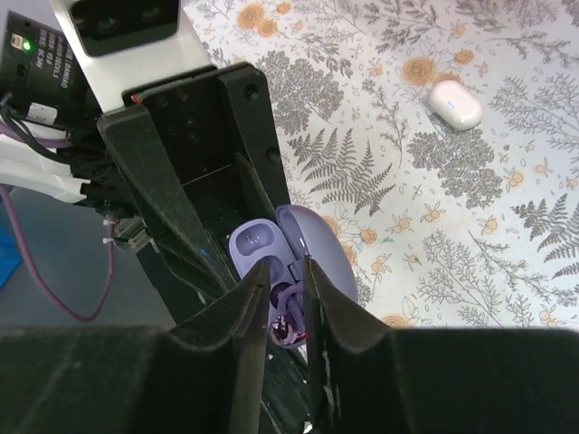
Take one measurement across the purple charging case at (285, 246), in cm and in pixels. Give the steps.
True size ≈ 5.4 cm
Edges: (230, 237), (346, 257)
Size in pixels = √((346 − 230)² + (257 − 237)²) = 118 px
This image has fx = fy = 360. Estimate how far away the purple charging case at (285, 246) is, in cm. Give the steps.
Depth = focal length × true size / size in pixels = 360 × 5.4 / 118 = 16.5 cm
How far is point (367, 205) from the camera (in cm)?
44.4
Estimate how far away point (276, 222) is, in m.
0.177
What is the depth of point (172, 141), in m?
0.179
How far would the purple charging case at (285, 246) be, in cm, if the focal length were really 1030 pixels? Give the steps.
Depth = focal length × true size / size in pixels = 1030 × 5.4 / 118 = 47.1 cm
